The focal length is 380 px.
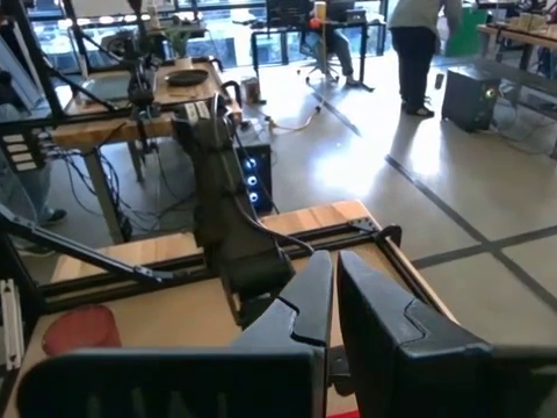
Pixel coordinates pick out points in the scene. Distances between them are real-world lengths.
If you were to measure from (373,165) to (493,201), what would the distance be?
97.5 cm

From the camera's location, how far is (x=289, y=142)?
11.935 feet

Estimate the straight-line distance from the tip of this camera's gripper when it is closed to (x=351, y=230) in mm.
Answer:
836

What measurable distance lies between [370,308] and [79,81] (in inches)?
104.44

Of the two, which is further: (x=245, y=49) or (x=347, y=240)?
(x=245, y=49)

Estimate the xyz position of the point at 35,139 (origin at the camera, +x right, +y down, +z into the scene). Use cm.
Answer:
(-107.3, -30.6, 173.5)

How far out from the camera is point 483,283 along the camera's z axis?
1931mm

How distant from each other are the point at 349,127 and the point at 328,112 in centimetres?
53.3

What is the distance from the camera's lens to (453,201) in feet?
8.520

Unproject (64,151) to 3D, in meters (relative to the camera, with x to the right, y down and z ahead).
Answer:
(-1.008, -0.271, 1.844)

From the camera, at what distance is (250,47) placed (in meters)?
5.134

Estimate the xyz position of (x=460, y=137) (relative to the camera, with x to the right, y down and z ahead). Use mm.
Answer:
(1742, -684, 3496)

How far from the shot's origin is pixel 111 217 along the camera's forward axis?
76.96 inches

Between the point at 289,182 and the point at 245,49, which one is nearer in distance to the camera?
the point at 289,182

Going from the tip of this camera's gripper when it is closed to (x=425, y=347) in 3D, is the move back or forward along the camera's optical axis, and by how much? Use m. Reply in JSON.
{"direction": "back", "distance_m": 0.051}

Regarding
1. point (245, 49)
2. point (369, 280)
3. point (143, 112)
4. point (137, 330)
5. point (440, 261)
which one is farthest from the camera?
point (245, 49)

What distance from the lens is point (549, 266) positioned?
199.0 cm

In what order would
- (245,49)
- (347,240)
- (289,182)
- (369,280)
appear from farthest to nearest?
(245,49), (289,182), (347,240), (369,280)

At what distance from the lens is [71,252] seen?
0.721 metres

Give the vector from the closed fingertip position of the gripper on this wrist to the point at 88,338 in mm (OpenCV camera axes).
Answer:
(-301, 175, 473)

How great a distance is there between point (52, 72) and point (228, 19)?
351.8 centimetres

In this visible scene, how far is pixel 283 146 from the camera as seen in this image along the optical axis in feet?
11.711

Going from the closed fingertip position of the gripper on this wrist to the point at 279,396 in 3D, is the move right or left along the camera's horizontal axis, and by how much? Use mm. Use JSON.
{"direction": "left", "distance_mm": 18}

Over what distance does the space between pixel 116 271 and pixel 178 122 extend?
0.403 metres

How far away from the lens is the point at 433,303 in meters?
0.709

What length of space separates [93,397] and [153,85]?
2.368 m

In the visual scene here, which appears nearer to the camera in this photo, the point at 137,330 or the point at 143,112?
the point at 137,330
